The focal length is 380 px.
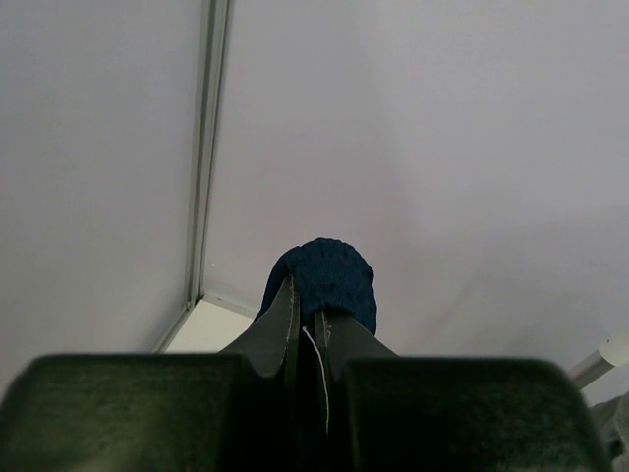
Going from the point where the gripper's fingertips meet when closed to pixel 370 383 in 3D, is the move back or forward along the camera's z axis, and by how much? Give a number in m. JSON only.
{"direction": "back", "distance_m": 0.116}

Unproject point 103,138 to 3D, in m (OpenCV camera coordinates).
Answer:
(-0.222, -0.106, 0.397)

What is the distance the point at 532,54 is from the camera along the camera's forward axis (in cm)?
46.6

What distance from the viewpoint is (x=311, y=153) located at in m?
0.619

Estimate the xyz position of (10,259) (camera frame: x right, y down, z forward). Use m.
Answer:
(-0.269, 0.017, 0.334)

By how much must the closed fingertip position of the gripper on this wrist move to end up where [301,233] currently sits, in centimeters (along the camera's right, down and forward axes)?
(-2.6, -3.1, 56.7)

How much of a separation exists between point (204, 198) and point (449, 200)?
42.9 cm

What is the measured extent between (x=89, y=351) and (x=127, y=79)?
0.370 metres

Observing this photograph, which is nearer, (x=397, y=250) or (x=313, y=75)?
(x=313, y=75)

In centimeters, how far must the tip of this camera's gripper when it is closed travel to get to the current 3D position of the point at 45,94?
30.3

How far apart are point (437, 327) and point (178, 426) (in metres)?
0.801

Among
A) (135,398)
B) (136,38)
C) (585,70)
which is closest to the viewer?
(135,398)

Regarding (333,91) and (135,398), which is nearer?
(135,398)

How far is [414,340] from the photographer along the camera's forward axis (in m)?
0.808

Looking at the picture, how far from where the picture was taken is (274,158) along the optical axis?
0.640 meters

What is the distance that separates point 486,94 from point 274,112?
0.992ft

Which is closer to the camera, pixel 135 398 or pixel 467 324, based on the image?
pixel 135 398

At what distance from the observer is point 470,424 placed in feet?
0.103

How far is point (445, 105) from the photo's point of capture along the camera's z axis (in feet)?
1.725

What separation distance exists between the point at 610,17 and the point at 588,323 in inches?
19.83

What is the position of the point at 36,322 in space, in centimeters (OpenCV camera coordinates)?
(-29.4, 8.7, 39.9)

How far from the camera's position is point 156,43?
425mm

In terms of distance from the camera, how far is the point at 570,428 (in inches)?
1.23

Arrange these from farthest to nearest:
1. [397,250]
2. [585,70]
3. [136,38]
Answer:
[397,250], [585,70], [136,38]

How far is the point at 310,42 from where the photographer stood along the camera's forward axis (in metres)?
0.517

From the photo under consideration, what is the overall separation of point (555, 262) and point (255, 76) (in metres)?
0.567

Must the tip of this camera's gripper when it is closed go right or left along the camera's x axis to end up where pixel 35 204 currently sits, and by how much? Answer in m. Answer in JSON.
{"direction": "left", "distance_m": 0.249}
